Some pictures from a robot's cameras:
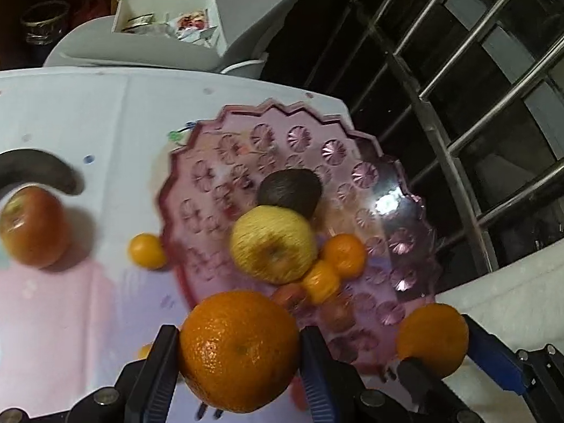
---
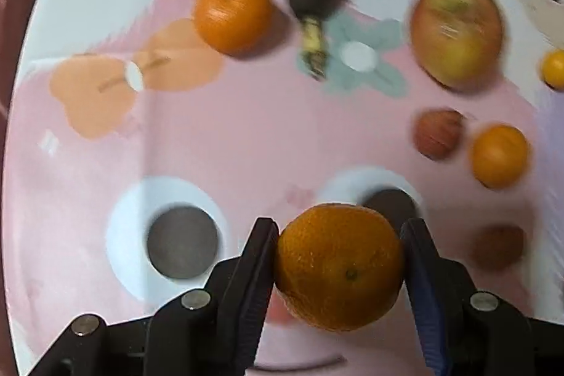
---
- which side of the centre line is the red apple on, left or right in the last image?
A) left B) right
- B)
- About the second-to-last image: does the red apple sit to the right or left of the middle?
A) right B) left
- B)
